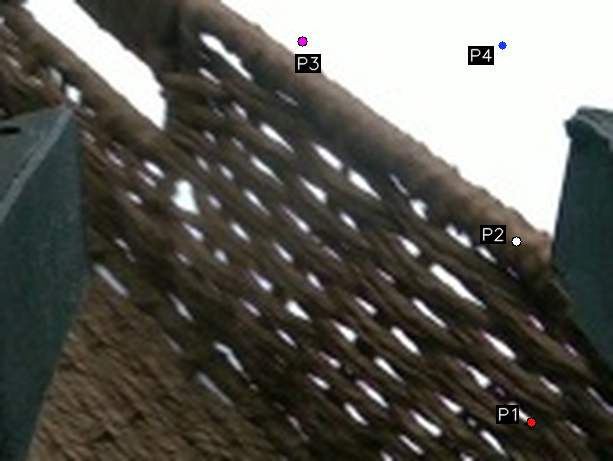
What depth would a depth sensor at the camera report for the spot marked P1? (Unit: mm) About 162 millimetres
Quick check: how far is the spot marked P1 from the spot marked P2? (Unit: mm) About 39 millimetres
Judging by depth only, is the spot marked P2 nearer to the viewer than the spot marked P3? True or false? True
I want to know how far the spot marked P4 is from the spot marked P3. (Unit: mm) About 113 millimetres
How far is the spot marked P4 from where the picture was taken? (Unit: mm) About 426 millimetres
